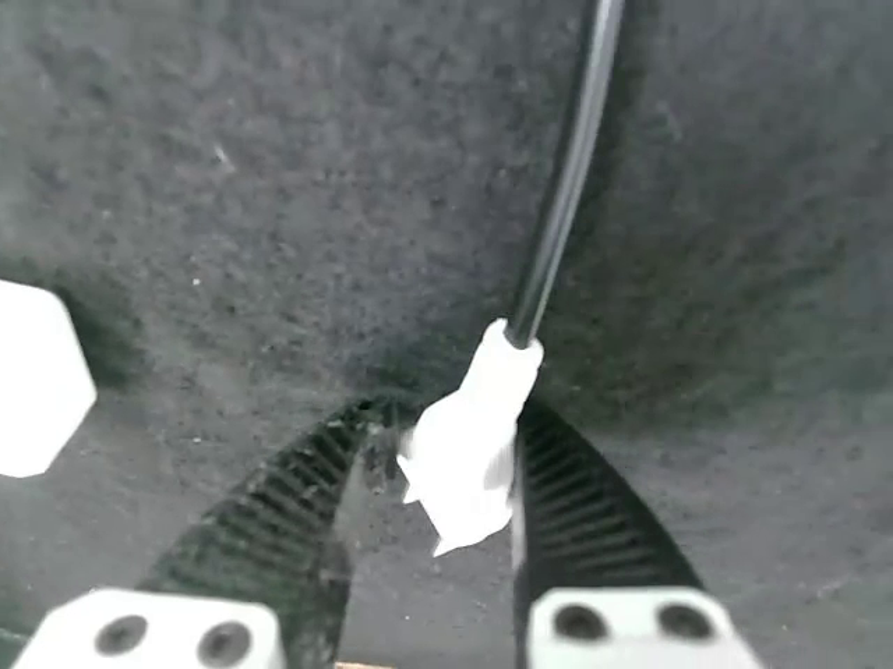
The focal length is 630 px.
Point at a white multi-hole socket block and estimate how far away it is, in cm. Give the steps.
Location: (48, 390)
Edge pixels: (48, 291), (48, 467)
Apparent span = 467 - 291 = 176 px
Real span ~ 3.1 cm
Depth = focal length * real span / apparent span = 630 * 3.1 / 176 = 11.1 cm
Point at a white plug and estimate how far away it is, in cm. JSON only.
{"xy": [456, 456], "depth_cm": 10.2}
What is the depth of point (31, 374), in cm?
9.9
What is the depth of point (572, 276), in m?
0.088
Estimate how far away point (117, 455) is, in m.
0.137
